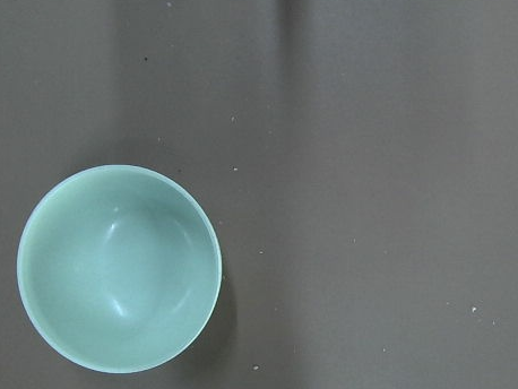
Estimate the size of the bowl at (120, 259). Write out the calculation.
True size ≈ 13.5 cm
Opposite edges: (119, 165), (119, 372)
Apparent size = 372 − 165 = 207 px
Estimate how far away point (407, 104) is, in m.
0.379
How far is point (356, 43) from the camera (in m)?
0.379
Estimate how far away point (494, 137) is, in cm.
37.6
